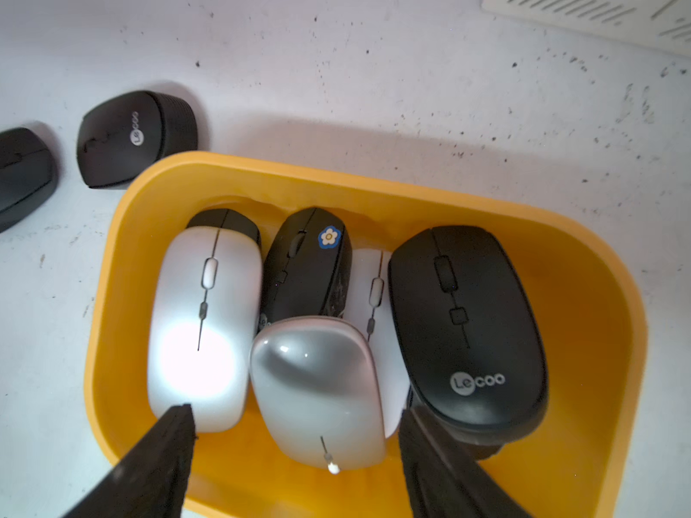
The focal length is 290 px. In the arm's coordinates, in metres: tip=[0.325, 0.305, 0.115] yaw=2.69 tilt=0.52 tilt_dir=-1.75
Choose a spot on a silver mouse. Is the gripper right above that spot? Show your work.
Silver mouse: at (314, 386)
Where the gripper would land: (317, 382)
Offset right in the image ≈ -0.002 m
Offset up in the image ≈ -0.002 m
Image right, in the arm's axes = (cos(yaw), sin(yaw)) = (cos(2.69), sin(2.69)) = (-0.900, 0.436)
Image up, in the arm's axes = (-sin(yaw), cos(yaw)) = (-0.436, -0.900)
Move = offset right × image right + offset up × image up = -0.002 × (-0.900, 0.436) + (-0.002) × (-0.436, -0.900) = (0.003, 0.001) m
Goal = tip + move = (0.325, 0.305) + (0.003, 0.001) = (0.328, 0.306) m
Length of the move = √(0.003² + 0.001²) = 0.003 m
Lined up (within 0.02 m)? 0.003 < 0.02, so yes
